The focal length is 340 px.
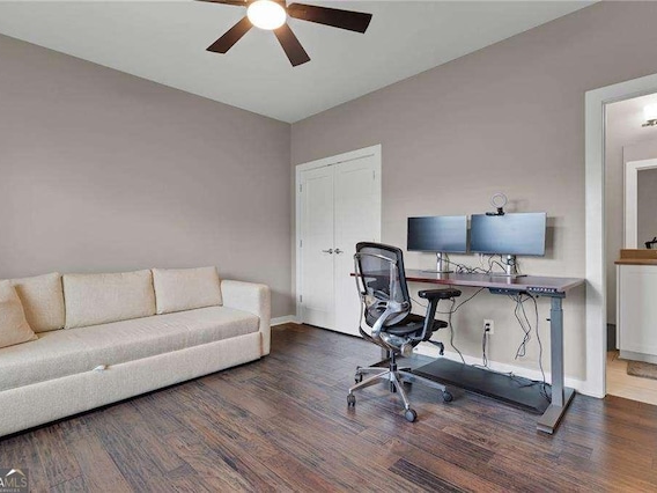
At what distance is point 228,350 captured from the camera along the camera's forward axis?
9.71 feet

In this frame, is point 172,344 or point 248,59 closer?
point 172,344

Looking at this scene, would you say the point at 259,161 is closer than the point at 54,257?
No

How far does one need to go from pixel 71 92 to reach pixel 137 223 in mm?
1275

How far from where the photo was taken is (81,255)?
309cm

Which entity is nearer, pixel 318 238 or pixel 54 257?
pixel 54 257

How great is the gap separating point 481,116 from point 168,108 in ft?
10.3

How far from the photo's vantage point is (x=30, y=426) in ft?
6.55

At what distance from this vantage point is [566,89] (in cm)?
257

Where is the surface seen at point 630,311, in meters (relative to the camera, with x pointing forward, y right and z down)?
(3.13, 2.75, 0.59)

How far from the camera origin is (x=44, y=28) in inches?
104

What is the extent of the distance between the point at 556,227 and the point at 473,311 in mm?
955

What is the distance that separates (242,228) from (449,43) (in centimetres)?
294

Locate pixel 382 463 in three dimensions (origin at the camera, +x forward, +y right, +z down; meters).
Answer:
(1.73, 0.27, 1.10)

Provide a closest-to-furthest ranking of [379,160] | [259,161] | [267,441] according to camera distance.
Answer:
[267,441]
[379,160]
[259,161]

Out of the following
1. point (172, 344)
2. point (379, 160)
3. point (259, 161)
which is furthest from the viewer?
point (259, 161)

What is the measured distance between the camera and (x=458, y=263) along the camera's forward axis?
314cm

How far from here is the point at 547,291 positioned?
205 cm

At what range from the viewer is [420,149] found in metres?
3.44

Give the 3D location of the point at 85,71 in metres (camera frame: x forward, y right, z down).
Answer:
(3.09, -2.23, -1.60)

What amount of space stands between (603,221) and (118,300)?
12.6 feet

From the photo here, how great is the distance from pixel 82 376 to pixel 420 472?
2.13m

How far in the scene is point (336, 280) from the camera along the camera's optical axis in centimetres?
428
